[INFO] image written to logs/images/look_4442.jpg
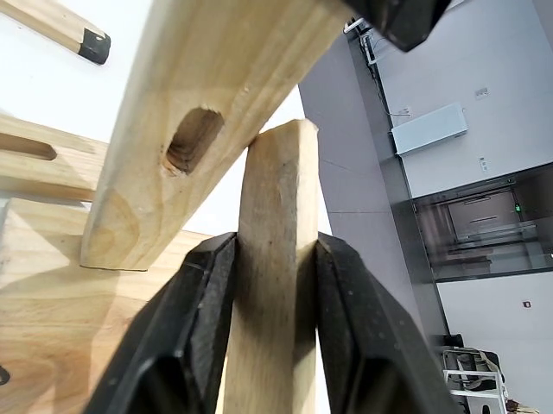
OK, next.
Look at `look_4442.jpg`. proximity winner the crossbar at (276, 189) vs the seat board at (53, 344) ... The crossbar.
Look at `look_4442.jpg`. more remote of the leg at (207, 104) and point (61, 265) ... Point (61, 265).
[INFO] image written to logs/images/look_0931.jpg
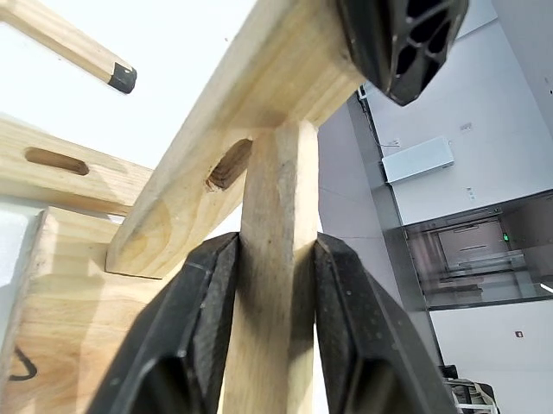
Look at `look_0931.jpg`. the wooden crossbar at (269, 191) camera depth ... 0.091 metres.
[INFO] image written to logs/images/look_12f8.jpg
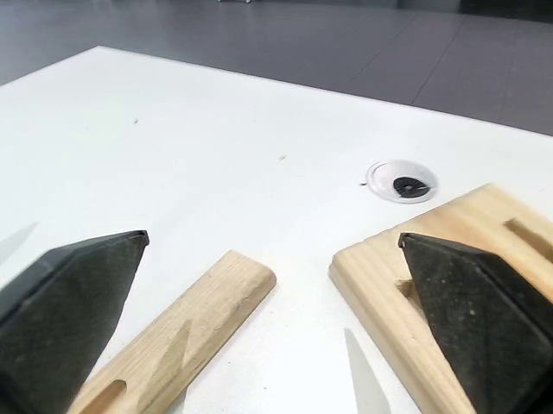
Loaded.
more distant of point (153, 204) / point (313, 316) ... Point (153, 204).
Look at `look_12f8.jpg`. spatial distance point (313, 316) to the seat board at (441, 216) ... 0.114 metres.
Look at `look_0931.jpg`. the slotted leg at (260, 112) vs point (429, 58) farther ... The slotted leg at (260, 112).
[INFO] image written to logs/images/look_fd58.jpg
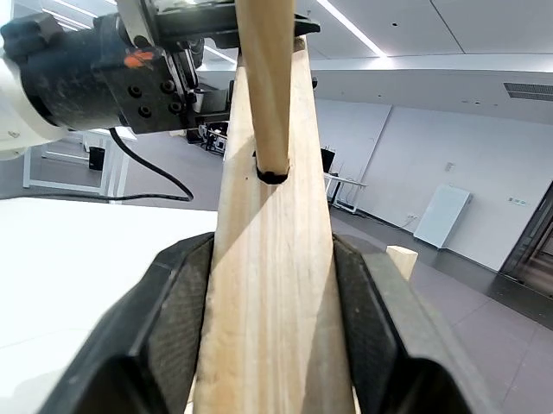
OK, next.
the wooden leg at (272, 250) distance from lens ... 0.085 metres.
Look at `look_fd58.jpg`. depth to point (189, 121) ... 0.169 metres.
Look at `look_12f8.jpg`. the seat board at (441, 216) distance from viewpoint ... 0.186 metres.
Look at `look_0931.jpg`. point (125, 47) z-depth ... 0.220 metres.
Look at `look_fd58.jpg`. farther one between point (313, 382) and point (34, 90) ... Point (34, 90).
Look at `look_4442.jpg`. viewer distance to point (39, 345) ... 0.118 metres.
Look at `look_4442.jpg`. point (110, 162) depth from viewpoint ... 0.081 metres.
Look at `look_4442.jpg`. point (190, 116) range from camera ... 0.079 metres.
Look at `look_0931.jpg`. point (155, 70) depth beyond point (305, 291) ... 0.158 metres.
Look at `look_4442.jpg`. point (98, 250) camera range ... 0.124 metres.
